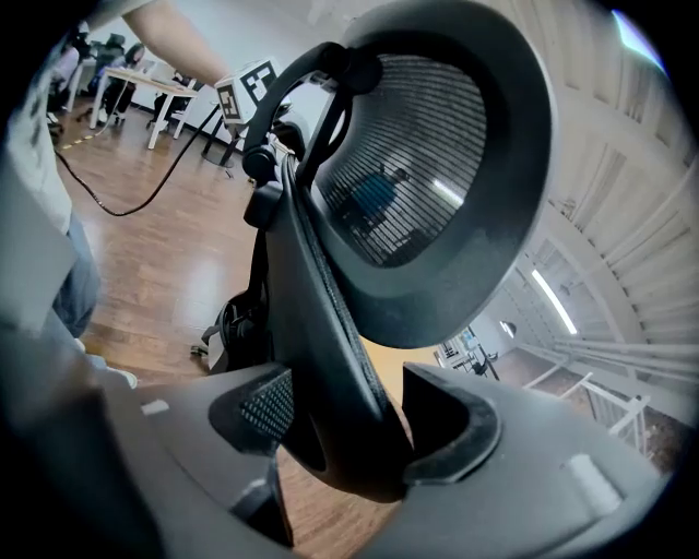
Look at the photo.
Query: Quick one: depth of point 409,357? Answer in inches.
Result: That's 29.1 in.
